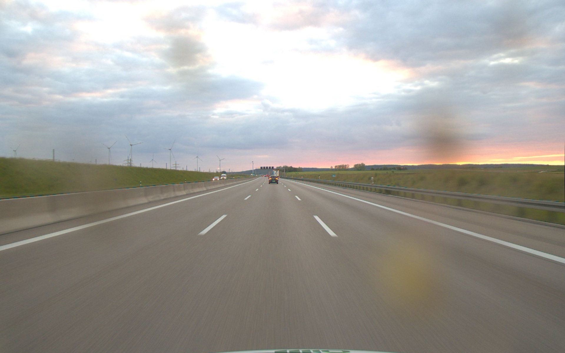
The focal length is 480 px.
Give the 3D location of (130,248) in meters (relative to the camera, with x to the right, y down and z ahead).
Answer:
(-3.22, 1.47, 9.76)

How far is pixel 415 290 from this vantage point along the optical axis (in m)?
6.40

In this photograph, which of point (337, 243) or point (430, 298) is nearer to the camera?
point (430, 298)

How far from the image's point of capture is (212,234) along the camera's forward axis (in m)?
12.2

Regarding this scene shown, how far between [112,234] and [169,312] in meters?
7.47

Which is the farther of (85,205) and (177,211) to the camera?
(177,211)

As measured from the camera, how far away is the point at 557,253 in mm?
9470

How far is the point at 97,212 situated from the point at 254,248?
33.1 ft

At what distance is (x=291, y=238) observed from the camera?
11517mm

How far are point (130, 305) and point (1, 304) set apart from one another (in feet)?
5.02

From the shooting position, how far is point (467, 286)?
260 inches

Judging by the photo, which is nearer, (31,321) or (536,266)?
(31,321)

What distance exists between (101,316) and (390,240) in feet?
25.2

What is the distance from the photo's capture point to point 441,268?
787cm

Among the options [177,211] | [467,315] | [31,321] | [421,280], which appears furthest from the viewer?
[177,211]

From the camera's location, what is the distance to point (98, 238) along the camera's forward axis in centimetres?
1122

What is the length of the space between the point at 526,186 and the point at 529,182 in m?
0.41

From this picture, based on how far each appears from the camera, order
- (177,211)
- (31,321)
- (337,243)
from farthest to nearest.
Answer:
(177,211) > (337,243) > (31,321)

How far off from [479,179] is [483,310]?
2417 cm

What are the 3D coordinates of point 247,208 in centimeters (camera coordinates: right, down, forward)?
(-181, 151, 2184)

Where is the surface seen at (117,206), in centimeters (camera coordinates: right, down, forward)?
(-716, 132, 2005)

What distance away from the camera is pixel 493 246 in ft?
34.2

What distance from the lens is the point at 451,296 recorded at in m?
6.02
